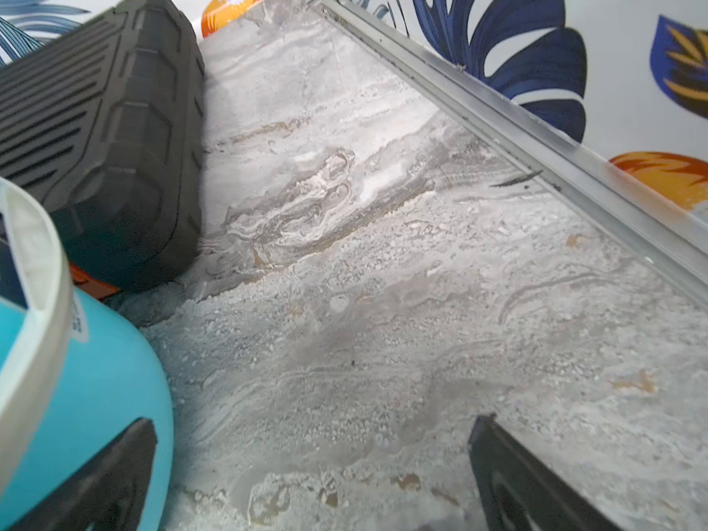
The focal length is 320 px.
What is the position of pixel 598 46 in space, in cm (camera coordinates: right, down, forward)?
(12.6, -10.7, 18.0)

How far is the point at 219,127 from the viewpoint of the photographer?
274mm

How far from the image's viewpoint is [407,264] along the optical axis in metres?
0.176

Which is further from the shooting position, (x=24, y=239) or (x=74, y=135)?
(x=74, y=135)

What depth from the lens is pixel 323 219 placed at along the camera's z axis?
0.202 meters

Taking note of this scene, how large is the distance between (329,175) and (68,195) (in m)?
0.149

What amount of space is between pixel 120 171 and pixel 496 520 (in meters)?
0.210

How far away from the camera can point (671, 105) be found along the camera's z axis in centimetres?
16.5

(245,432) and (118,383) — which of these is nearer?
(118,383)

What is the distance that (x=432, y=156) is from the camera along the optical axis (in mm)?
209

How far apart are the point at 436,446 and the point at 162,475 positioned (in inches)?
4.56

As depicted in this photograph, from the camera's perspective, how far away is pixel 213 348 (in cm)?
17.7

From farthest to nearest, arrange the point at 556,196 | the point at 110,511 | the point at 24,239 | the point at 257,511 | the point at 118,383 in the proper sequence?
the point at 556,196, the point at 257,511, the point at 118,383, the point at 24,239, the point at 110,511

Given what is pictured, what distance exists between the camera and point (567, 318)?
149 mm

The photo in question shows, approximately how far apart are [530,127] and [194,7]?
1.389 feet

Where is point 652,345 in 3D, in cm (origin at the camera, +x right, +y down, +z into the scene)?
(11.3, 2.8, 13.9)

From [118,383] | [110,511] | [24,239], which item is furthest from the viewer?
[118,383]

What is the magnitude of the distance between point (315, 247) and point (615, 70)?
0.584 feet

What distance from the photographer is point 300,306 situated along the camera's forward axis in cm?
17.7

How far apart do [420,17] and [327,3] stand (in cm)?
14.1

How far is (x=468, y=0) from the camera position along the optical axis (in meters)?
0.228

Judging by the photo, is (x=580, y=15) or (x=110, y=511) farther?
(x=580, y=15)

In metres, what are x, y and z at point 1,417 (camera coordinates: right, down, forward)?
(-0.084, 0.034, 0.067)
